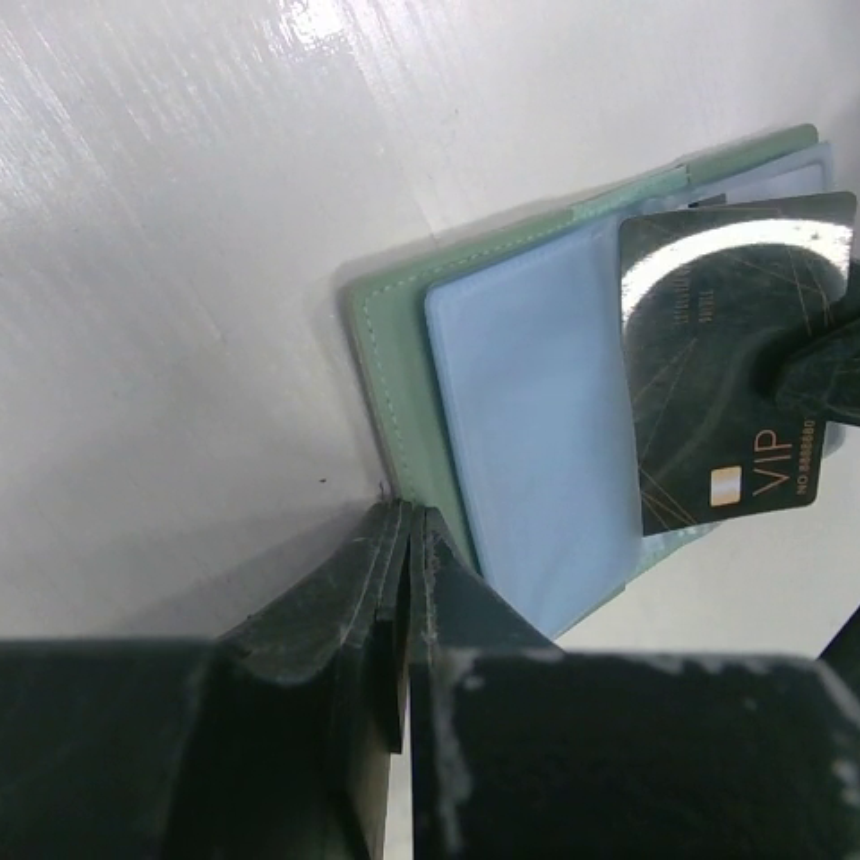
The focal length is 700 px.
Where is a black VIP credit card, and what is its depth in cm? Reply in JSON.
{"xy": [726, 285], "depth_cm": 16.9}
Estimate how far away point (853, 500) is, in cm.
25.8
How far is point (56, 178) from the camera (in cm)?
10.8
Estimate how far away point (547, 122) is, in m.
0.15
